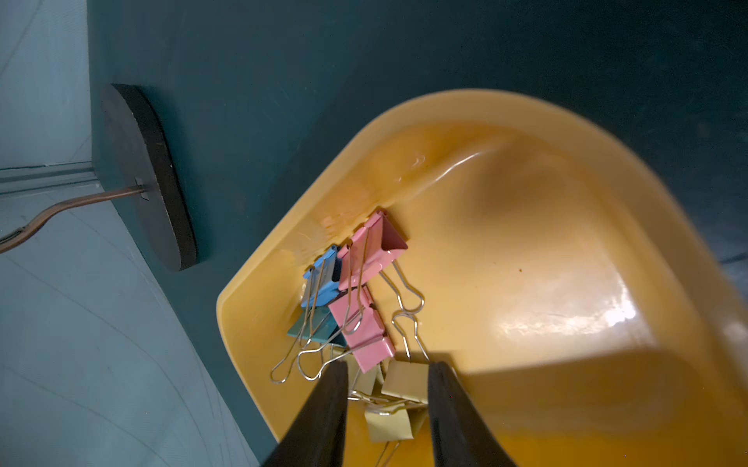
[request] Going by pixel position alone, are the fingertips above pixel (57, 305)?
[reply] no
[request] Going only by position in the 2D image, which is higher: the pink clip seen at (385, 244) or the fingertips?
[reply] the pink clip seen at (385, 244)
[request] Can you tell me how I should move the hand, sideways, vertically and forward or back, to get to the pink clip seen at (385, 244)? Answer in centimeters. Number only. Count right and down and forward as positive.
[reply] [0.3, -1.6, 6.5]
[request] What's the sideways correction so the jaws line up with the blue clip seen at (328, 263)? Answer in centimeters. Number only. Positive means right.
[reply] -3.5
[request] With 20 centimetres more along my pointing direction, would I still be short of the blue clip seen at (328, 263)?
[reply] no
